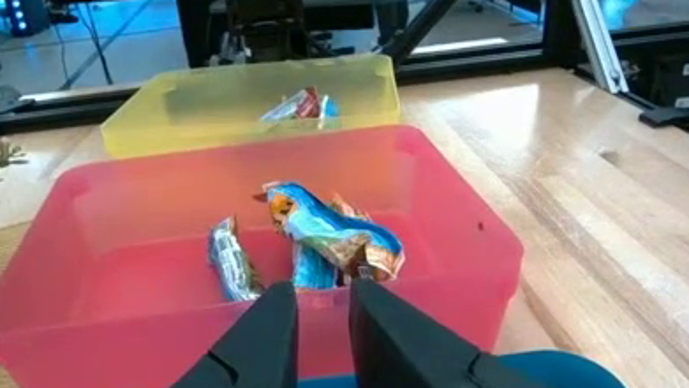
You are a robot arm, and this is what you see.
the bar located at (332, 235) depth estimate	31.2 cm
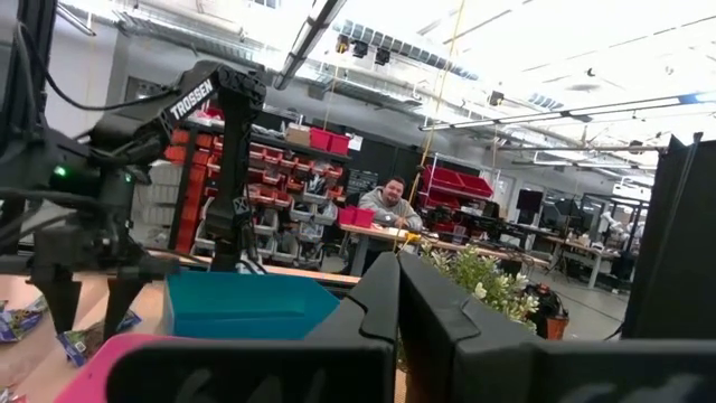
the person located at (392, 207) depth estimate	273.3 cm
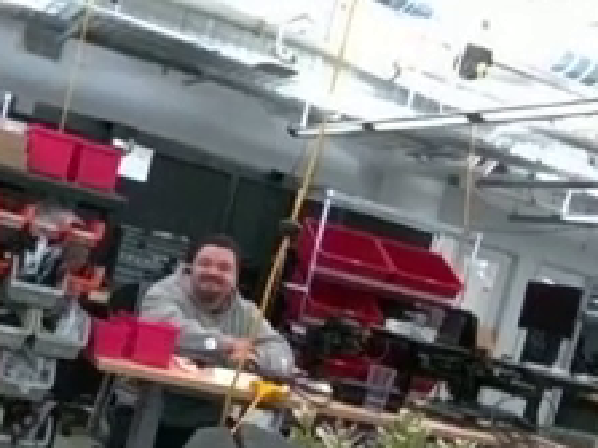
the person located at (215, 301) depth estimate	270.5 cm
